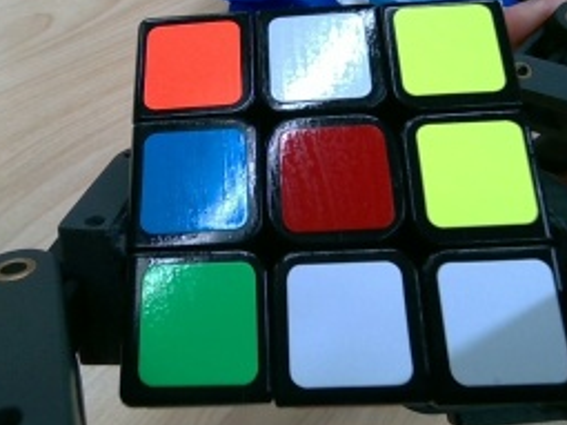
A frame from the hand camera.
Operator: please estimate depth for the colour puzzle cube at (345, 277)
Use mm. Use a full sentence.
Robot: Looking through the camera, the colour puzzle cube at (345, 277) is about 69 mm away.
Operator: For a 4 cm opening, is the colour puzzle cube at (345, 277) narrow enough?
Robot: no
